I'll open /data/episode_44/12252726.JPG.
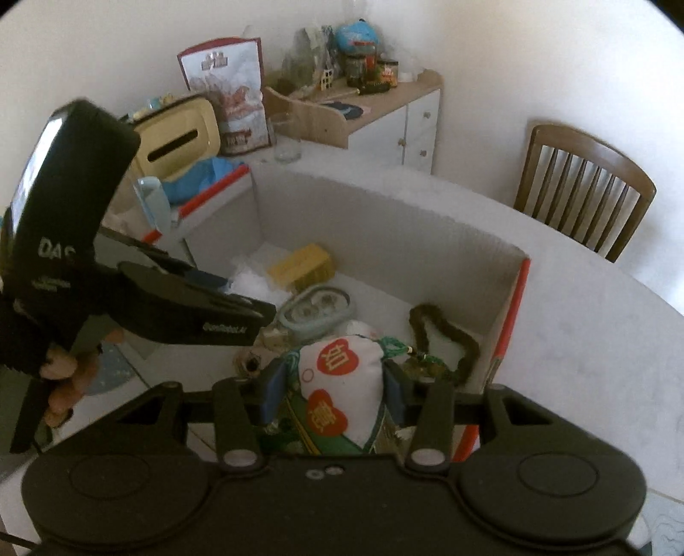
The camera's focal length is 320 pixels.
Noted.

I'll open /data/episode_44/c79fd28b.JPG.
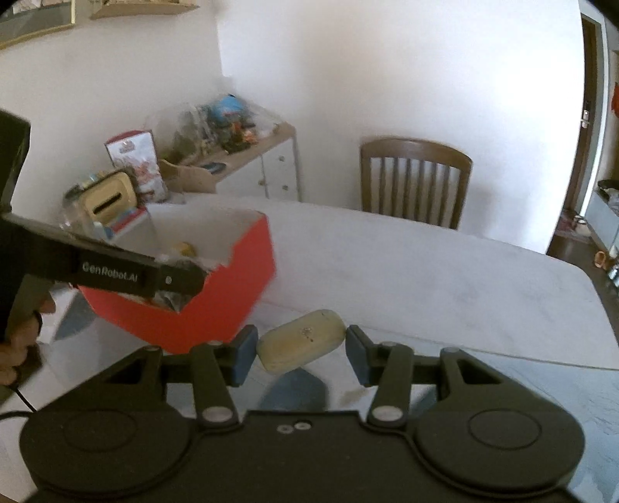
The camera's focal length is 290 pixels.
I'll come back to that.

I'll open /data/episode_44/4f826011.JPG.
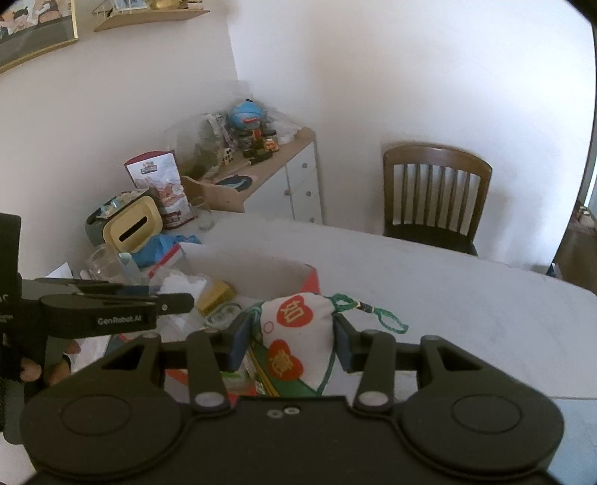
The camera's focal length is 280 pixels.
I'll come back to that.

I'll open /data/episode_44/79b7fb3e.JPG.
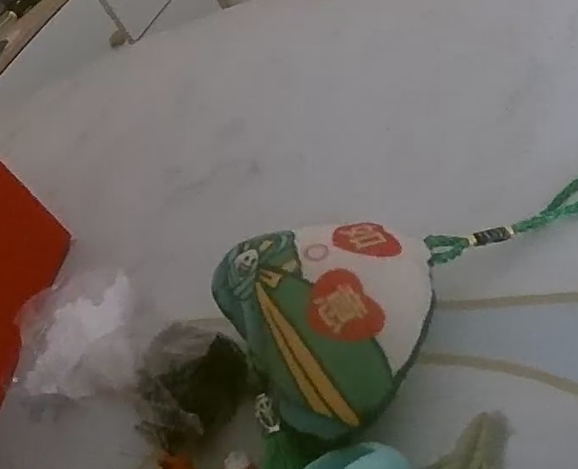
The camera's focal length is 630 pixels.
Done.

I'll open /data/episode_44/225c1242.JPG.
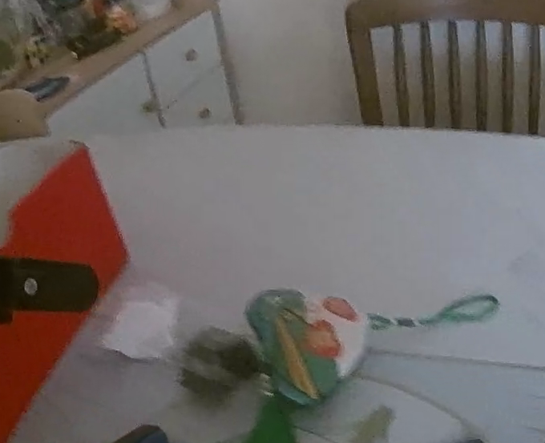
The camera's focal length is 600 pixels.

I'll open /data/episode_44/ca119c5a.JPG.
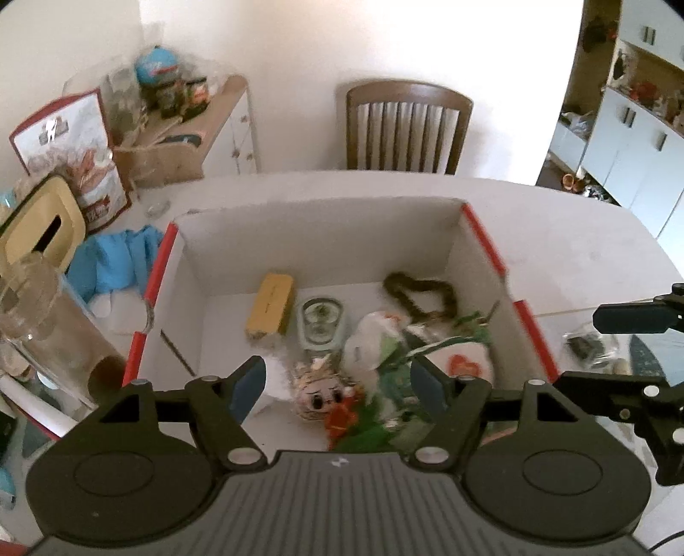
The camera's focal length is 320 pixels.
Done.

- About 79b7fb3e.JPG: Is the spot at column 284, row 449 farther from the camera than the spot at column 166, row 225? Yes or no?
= no
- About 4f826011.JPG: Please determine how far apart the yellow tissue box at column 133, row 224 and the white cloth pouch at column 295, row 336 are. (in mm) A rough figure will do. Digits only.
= 659
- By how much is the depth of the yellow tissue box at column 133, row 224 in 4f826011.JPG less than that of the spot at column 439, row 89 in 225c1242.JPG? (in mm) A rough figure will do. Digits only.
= 516
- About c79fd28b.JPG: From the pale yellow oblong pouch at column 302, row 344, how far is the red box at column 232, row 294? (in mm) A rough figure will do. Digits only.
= 237
